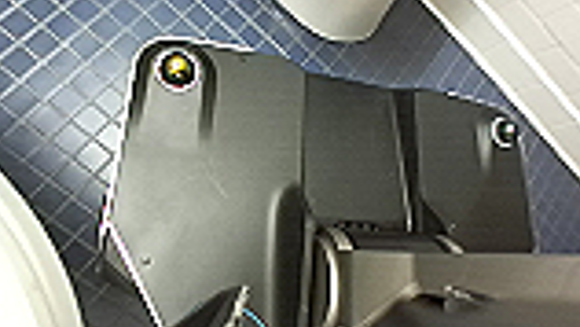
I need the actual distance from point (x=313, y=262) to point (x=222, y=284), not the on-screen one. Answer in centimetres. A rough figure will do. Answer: 11 centimetres.
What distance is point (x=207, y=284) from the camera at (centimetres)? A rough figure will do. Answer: 37 centimetres.
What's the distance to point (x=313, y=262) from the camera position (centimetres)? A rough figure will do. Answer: 37 centimetres.
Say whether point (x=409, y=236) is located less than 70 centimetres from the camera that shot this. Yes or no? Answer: Yes.
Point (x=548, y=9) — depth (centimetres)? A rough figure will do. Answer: 79 centimetres.
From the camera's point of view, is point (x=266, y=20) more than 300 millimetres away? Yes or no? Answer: Yes.
